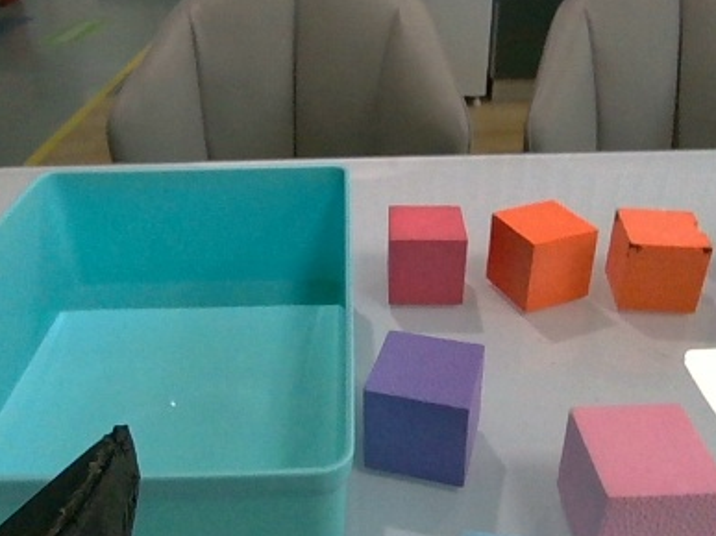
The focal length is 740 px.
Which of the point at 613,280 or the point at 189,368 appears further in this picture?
the point at 613,280

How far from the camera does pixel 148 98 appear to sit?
93.9 centimetres

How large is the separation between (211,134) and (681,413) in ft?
2.555

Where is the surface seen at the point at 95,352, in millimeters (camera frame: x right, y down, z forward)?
(-191, 61, 535)

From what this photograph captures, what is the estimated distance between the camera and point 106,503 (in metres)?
0.089

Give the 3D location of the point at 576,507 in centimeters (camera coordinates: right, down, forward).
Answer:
(11.3, 12.4, 38.1)

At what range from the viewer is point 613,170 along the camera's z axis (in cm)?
81.9

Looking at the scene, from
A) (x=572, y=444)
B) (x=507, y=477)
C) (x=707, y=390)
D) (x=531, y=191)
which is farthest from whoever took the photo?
(x=531, y=191)

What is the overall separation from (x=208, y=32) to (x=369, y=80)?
225 millimetres

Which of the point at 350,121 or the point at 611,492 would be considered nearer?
the point at 611,492

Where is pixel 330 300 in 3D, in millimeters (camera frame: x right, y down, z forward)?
(-22, 26, 590)

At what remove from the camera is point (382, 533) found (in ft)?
1.297

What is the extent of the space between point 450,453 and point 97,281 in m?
0.342

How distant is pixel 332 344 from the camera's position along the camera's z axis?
54.2 centimetres

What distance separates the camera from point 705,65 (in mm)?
1004

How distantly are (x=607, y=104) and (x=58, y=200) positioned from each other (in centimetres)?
76.0

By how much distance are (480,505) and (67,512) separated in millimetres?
362

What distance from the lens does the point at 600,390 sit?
1.631ft

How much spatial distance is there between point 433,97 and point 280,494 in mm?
725

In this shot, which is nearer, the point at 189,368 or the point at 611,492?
the point at 611,492

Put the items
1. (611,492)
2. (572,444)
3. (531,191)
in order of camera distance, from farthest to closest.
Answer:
(531,191) > (572,444) > (611,492)

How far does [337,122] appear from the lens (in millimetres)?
1022

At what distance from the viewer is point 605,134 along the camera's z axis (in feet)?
3.414
